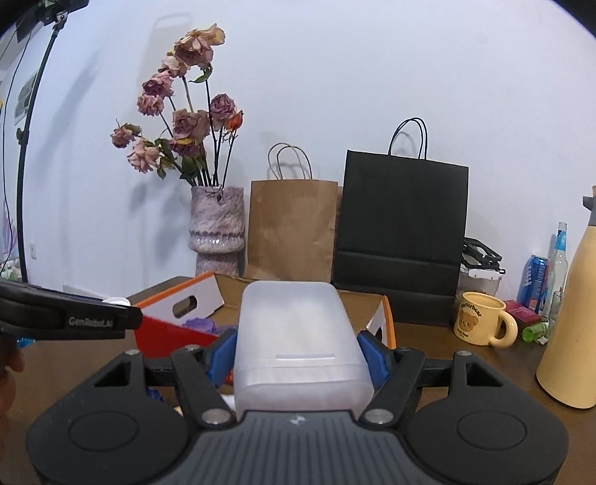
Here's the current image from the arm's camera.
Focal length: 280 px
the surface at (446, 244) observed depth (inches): 19.1
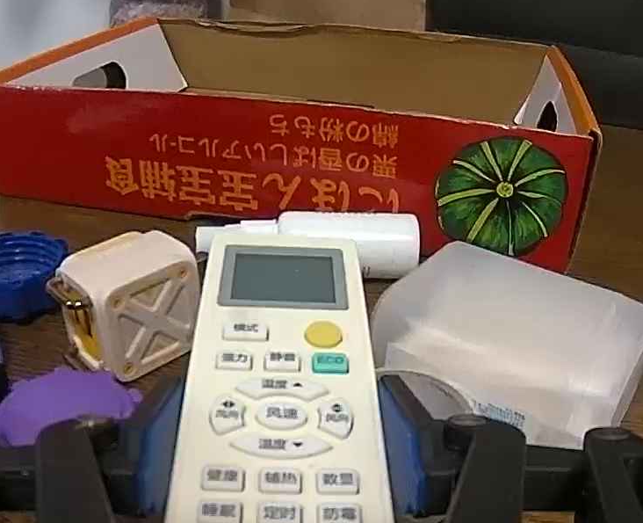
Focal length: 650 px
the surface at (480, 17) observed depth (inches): 20.6
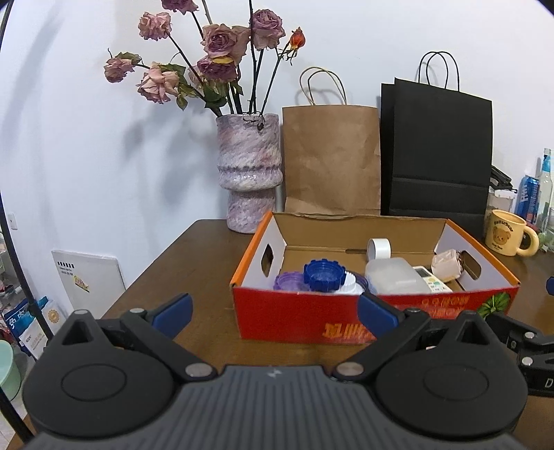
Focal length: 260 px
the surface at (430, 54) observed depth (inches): 17.1
